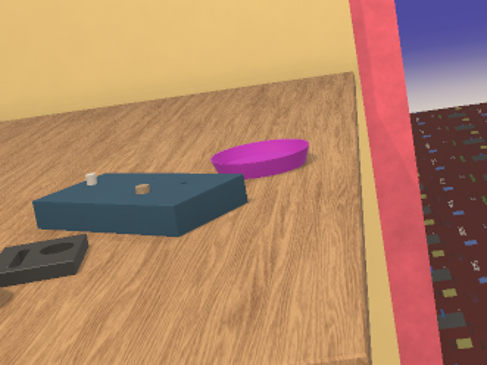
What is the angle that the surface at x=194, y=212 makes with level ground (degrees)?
about 90 degrees

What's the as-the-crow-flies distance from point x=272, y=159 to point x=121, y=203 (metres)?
about 0.207 m

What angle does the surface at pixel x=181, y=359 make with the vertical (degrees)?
about 90 degrees

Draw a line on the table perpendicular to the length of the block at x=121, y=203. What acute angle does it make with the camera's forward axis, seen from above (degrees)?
about 37 degrees

